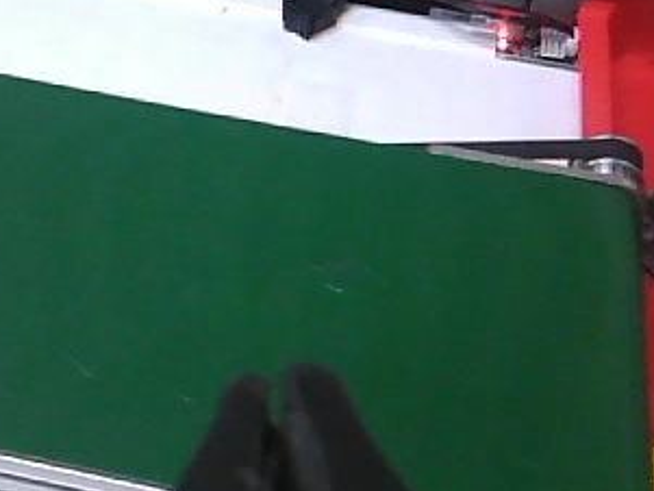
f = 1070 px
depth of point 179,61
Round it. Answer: 20 inches
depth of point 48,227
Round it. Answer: 14 inches
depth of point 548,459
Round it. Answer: 13 inches
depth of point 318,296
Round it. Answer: 14 inches
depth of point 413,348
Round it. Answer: 13 inches
